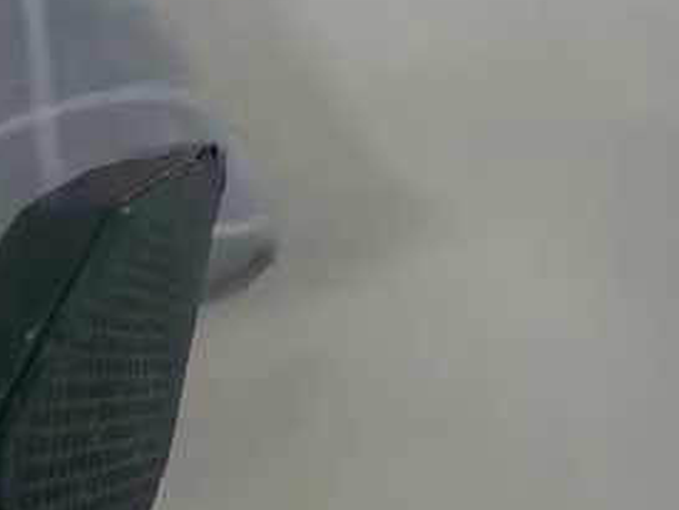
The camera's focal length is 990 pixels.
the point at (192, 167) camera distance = 9.6 cm
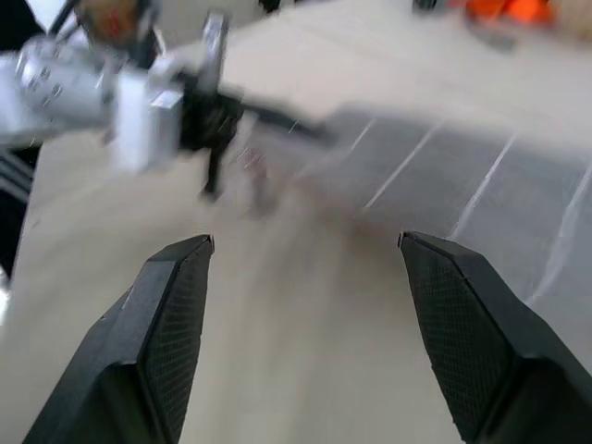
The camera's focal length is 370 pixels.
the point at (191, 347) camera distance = 7.6 cm
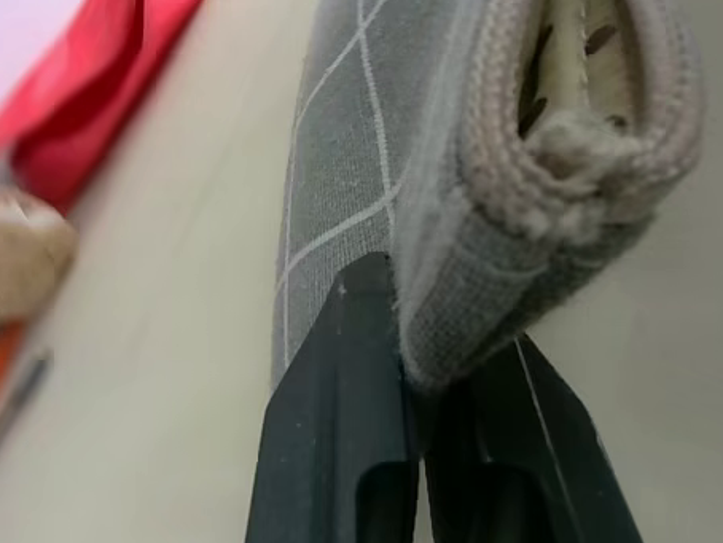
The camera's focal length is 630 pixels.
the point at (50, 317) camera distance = 37.3 cm
